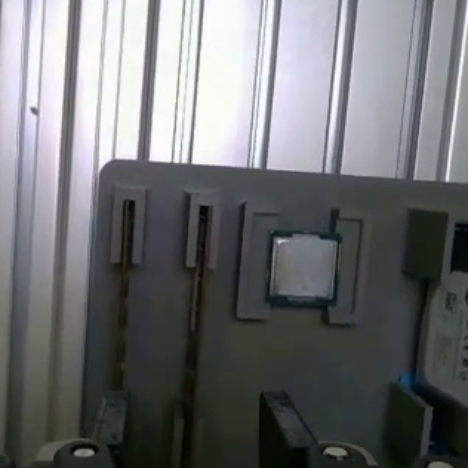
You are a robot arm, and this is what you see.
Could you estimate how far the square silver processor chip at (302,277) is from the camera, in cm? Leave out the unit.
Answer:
29.1
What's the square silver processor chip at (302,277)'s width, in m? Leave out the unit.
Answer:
0.034
